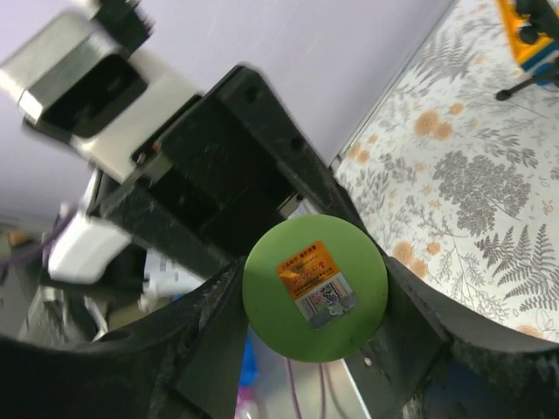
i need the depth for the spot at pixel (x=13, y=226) Approximately 73 centimetres.
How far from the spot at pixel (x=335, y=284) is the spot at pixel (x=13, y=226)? Straight line: 79 centimetres.
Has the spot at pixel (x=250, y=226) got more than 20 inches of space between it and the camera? nope
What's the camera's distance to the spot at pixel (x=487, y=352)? 5 centimetres from the camera.
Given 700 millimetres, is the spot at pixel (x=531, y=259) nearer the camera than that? yep
